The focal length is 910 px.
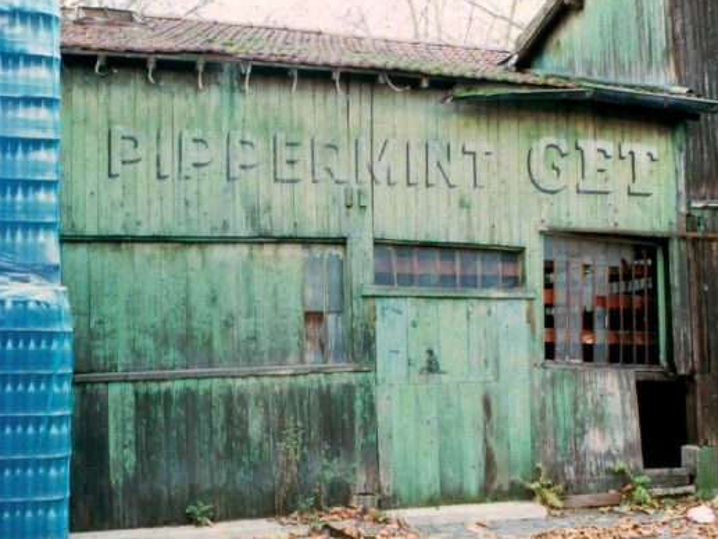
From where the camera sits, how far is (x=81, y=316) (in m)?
8.64

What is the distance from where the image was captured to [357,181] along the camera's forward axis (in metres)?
9.77

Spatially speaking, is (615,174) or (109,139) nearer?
(109,139)

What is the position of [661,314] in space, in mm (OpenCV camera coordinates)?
(3659, 545, 11200)

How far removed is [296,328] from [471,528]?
270 cm

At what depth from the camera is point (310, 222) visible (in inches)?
375

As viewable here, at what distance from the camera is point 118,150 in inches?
349

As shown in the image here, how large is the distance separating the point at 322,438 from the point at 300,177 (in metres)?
2.72

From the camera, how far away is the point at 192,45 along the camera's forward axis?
923 centimetres

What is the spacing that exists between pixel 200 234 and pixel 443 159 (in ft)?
9.45

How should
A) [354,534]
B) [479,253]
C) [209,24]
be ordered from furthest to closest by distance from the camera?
[209,24] > [479,253] > [354,534]

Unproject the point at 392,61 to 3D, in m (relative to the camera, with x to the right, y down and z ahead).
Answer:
(0.36, -2.25, 9.90)

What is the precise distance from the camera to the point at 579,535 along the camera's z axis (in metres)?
8.90

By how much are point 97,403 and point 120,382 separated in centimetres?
28

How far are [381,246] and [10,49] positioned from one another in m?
4.40

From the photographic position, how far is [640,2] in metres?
11.8

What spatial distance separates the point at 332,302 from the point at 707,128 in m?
5.33

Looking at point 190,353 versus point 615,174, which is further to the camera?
point 615,174

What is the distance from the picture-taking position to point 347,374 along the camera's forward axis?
957 centimetres

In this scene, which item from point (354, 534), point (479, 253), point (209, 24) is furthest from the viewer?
point (209, 24)

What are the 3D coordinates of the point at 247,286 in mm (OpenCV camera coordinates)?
(-1134, 177, 9268)

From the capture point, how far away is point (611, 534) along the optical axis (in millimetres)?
9015
